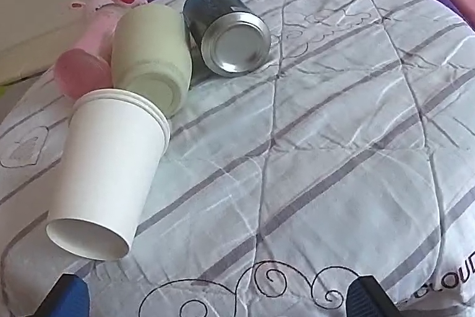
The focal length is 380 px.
Which way should the pale green cup located at [152, 62] slide to get farther from the centre of the photo, left or right?
A. left B. right
A
What sign is the pale green cup located at [152, 62]'s horizontal offset from centre if leftward counts as positive, positive or negative?
A. negative B. positive
B
Assuming grippers parked at each side edge of the image and the closer one picks things up, will the left gripper pick up the white cup located at [117, 137]?
A. yes B. no
A
If the photo were a map with north at the top, would the pale green cup located at [152, 62] be south of the white cup located at [117, 137]?
A. no B. yes
A
